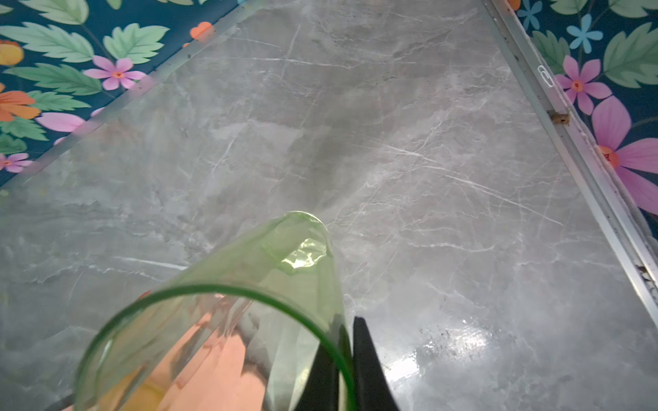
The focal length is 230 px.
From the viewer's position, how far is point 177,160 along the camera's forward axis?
0.316 metres

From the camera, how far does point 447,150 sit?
9.79 inches

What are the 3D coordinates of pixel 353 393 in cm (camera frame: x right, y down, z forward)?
(0.4, 5.5, 7.0)

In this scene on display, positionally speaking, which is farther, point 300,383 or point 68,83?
point 68,83

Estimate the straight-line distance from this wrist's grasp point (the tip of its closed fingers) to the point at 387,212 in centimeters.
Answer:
17.7

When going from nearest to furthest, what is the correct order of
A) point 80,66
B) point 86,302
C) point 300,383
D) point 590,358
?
point 300,383 → point 590,358 → point 80,66 → point 86,302

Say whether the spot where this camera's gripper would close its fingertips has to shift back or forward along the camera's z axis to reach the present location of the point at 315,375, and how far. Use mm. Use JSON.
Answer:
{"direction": "back", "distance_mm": 31}

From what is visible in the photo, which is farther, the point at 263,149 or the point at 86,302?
the point at 86,302

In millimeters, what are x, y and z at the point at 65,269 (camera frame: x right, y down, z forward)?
(-417, 98, 350)

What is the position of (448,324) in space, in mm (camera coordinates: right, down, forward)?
(116, 123, 246)

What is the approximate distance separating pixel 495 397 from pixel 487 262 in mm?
129

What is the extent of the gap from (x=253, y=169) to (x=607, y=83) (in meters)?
0.386

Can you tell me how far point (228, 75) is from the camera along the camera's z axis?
0.302m

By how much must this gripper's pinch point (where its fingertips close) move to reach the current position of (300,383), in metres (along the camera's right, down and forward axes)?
(-0.029, 0.074, 0.073)

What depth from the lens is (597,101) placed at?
0.242m

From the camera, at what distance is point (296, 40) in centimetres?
28.5

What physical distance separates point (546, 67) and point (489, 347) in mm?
307

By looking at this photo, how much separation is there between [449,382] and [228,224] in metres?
0.306

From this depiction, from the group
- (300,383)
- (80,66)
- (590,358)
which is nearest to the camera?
(300,383)

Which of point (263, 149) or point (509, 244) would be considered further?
point (263, 149)

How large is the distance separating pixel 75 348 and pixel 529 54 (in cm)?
72.2

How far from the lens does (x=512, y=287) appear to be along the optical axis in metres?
0.235

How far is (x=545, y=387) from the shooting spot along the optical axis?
22.7 centimetres

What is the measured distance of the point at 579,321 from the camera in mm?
223

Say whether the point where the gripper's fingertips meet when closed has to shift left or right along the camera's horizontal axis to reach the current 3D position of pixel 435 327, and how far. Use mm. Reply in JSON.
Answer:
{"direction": "right", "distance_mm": 103}

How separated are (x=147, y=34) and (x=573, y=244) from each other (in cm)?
54.4

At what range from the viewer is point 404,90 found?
0.847 ft
